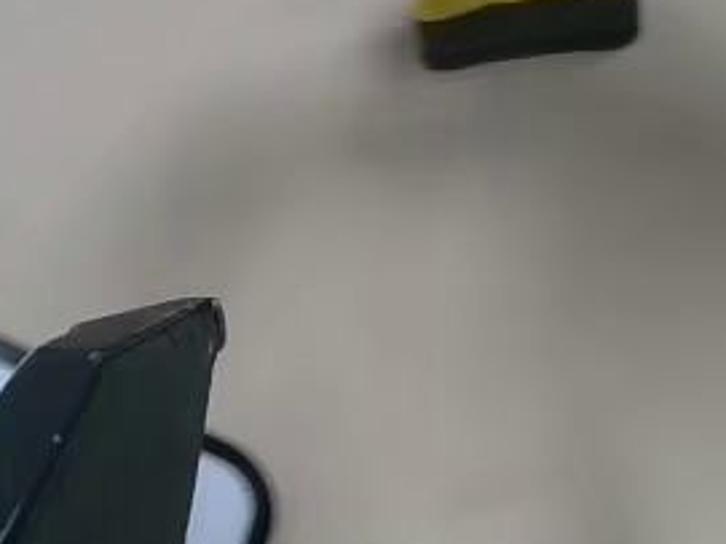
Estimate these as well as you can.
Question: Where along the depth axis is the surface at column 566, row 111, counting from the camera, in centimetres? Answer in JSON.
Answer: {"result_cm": 30.0}

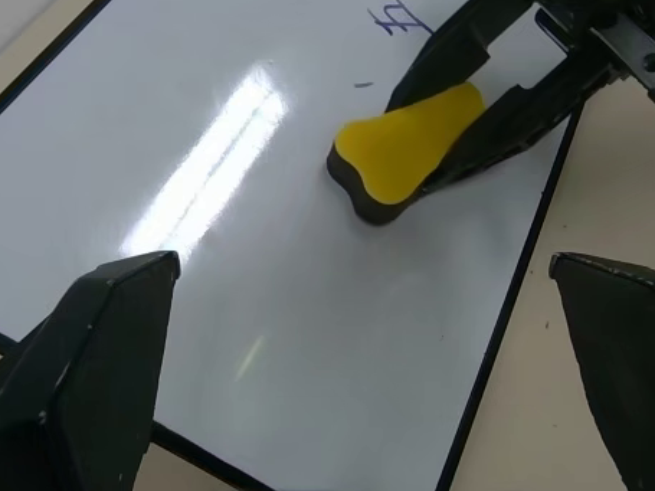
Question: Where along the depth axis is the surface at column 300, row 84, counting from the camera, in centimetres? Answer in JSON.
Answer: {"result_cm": 22.3}

